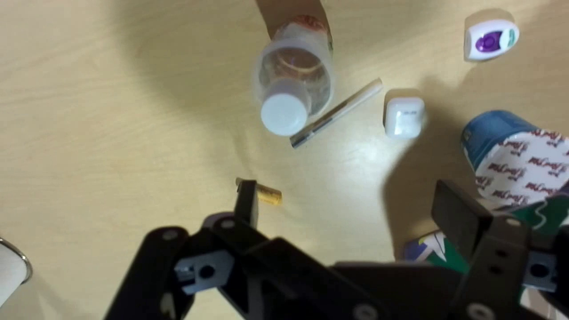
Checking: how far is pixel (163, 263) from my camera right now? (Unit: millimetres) 94 millimetres
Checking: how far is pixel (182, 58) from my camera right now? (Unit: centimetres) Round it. 39 centimetres
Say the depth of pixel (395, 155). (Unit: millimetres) 435 millimetres
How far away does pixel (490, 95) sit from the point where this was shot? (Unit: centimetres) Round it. 38 centimetres
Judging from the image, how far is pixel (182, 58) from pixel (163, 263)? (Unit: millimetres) 344 millimetres
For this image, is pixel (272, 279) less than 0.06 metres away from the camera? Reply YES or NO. NO
